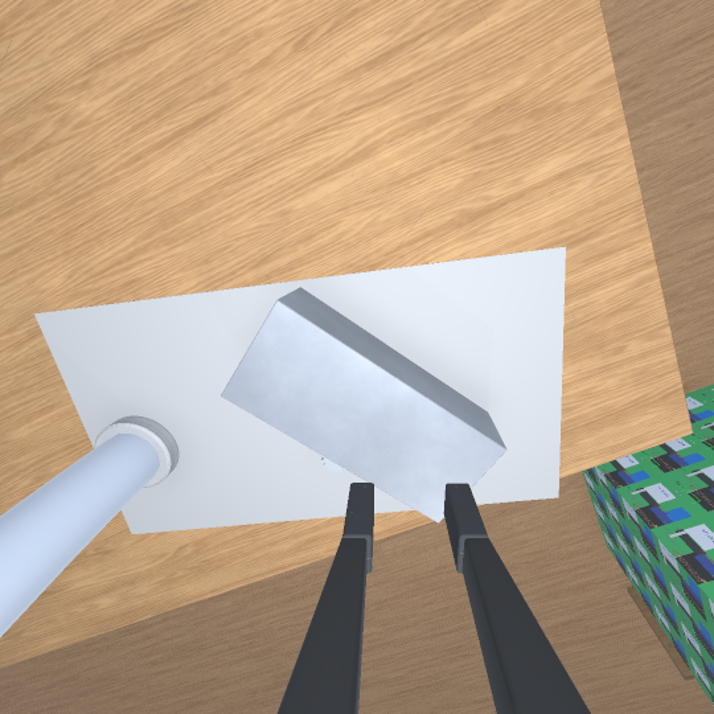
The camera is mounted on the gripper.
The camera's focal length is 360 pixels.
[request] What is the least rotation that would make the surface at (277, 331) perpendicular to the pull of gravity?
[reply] 0 deg
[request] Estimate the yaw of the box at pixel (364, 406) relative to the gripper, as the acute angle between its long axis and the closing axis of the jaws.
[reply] 34 deg
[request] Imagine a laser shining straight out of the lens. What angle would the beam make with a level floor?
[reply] 70 deg
